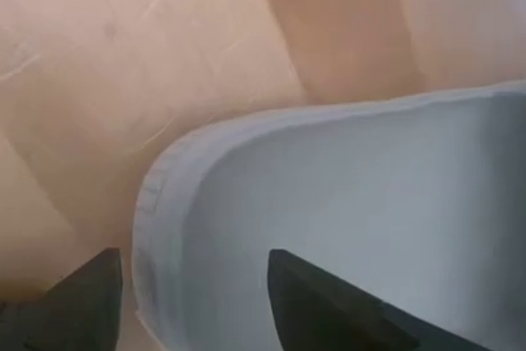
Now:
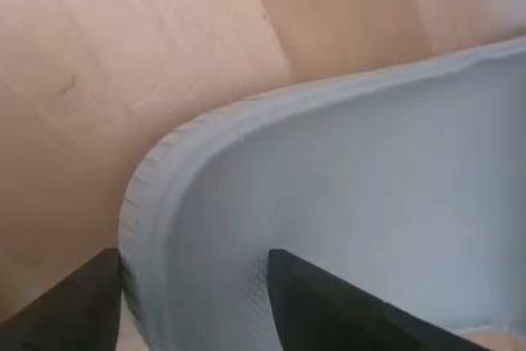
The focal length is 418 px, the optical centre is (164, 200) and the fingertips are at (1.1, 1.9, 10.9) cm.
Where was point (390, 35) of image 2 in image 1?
[388, 70]
